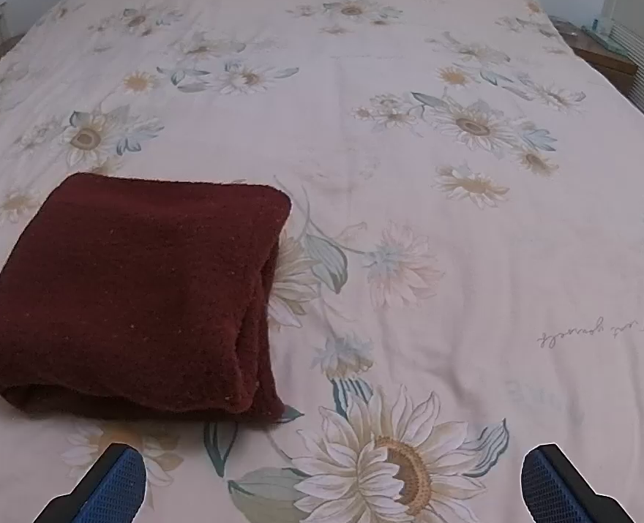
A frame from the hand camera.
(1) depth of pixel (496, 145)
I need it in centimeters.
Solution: 56.5 centimeters
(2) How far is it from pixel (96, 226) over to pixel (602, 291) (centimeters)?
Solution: 47.2 centimeters
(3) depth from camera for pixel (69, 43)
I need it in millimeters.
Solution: 939 millimeters
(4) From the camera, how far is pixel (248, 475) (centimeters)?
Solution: 27.8 centimeters
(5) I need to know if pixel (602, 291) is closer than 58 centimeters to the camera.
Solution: yep
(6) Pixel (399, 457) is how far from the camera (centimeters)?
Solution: 28.6 centimeters
